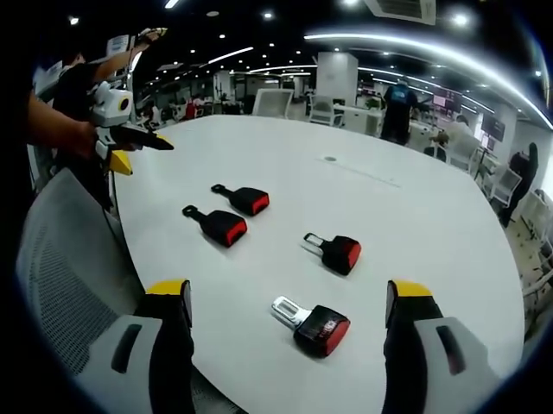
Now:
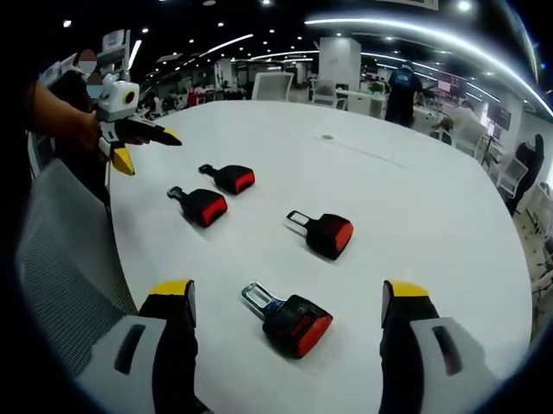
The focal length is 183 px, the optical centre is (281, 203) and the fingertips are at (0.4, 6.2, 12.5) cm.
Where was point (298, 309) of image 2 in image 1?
[322, 316]
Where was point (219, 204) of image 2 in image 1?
[240, 226]
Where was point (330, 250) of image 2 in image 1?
[343, 267]
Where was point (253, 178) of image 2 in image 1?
[268, 201]
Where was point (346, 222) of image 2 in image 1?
[356, 242]
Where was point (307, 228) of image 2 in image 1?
[322, 248]
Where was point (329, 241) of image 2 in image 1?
[342, 260]
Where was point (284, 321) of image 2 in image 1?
[311, 327]
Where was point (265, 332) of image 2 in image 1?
[294, 338]
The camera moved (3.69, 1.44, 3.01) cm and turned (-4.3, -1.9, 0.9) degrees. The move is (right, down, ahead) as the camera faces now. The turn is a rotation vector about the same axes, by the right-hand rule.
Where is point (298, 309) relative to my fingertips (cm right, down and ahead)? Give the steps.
In image 1: (322, 316)
Lens distortion: too large to triangulate
Depth by eye: about 13.9 cm
Right of the camera: about 1.4 cm
Down from the camera: about 9.2 cm
From the fingertips = (right, down, depth) - fingertips = (1.4, 9.2, 13.9) - (0.4, 6.2, 12.5) = (1.0, 3.0, 1.4) cm
Would closing now pinch that exact spot? no
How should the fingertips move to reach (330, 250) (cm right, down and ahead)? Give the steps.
In image 1: (343, 267)
Lens distortion: too large to triangulate
Depth by eye: about 20.2 cm
Right of the camera: about 5.6 cm
Down from the camera: about 5.5 cm
From the fingertips = (right, down, depth) - fingertips = (5.6, 5.5, 20.2) - (0.4, 6.2, 12.5) = (5.2, -0.7, 7.7) cm
Would closing now pinch that exact spot? no
